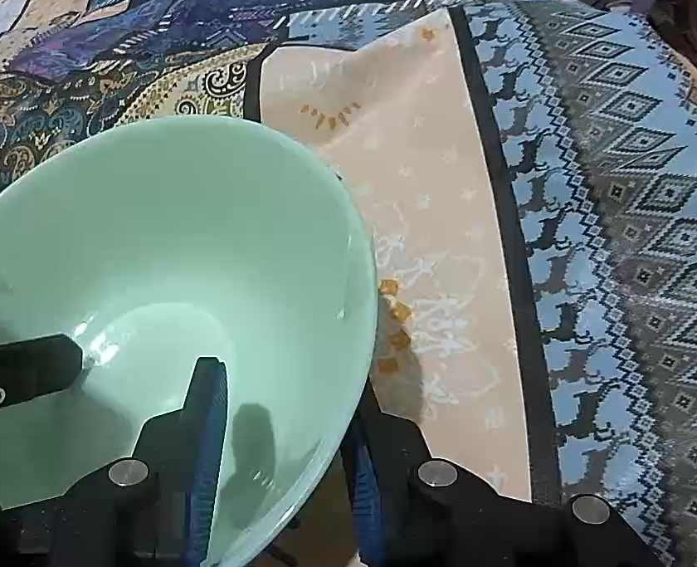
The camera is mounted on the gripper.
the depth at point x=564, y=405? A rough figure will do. 13 cm
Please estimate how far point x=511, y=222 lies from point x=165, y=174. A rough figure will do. 11 cm
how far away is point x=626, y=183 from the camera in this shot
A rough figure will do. 15 cm
